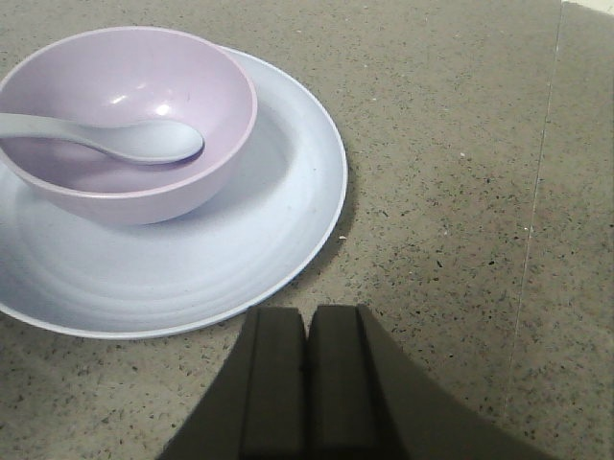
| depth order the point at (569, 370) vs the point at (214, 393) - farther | The point at (569, 370) |
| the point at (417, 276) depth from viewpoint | 27.5 cm |
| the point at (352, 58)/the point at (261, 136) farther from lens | The point at (352, 58) |
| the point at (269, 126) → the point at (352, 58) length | 12.5 cm |
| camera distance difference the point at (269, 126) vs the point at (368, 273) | 4.9 cm |
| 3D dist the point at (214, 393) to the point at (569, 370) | 23.7 cm |
